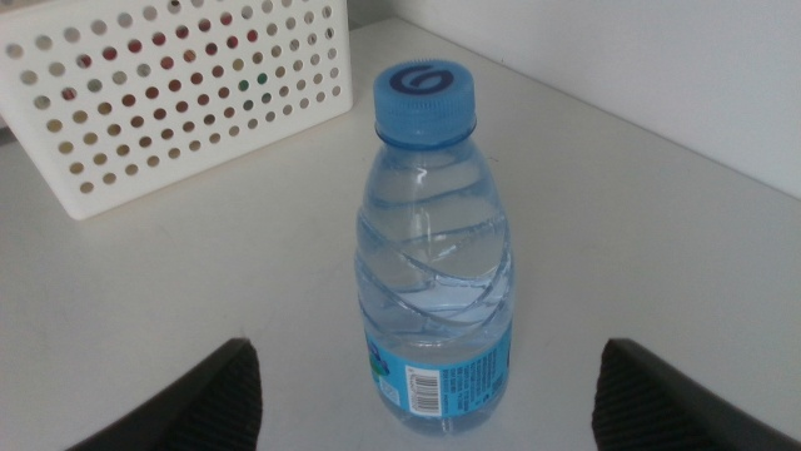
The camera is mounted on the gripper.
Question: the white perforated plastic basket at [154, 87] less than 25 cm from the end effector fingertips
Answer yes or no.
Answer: No

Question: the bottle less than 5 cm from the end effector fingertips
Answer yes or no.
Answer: No

